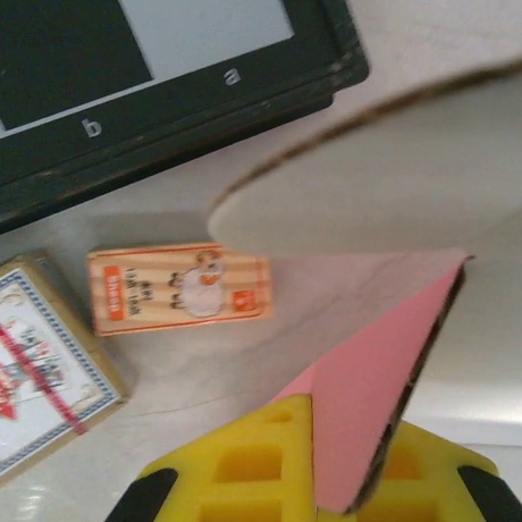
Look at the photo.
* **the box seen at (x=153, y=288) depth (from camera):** 5.9 inches
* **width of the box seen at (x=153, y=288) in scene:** 1.1 inches
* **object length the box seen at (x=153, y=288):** 2.3 inches
